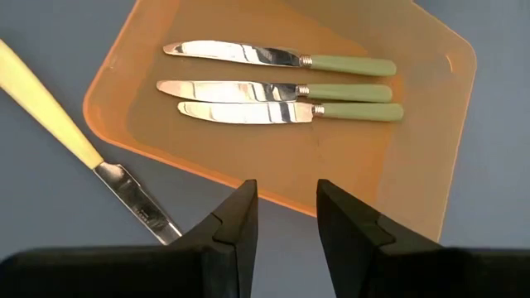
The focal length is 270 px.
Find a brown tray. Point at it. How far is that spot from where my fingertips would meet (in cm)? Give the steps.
Where the fingertips would meet: pixel (289, 192), depth: about 10.9 cm
Brown tray: pixel (273, 157), depth: about 23.3 cm
Ahead = object depth - fingertip depth = 23.3 - 10.9 = 12.4 cm
Right of the fingertips: about -0.1 cm
Down from the fingertips: about -0.9 cm
Distance = sqrt(ahead^2 + right^2 + down^2) = sqrt(12.4^2 + (-0.1)^2 + (-0.9)^2) = 12.4 cm
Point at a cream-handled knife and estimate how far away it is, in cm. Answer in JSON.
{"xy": [58, 108], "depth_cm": 18.3}
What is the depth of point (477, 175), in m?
0.313
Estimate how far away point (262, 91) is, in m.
0.229
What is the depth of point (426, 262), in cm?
4.5
